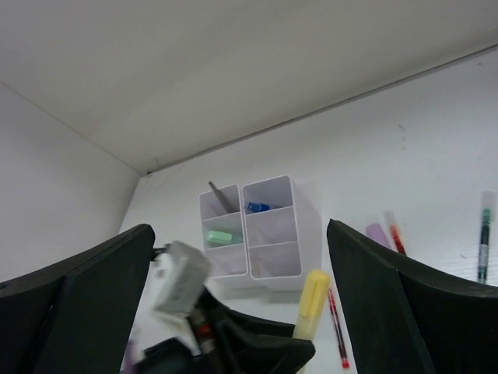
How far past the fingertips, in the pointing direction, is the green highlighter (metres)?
0.220
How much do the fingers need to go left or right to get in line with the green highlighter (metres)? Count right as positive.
-0.047
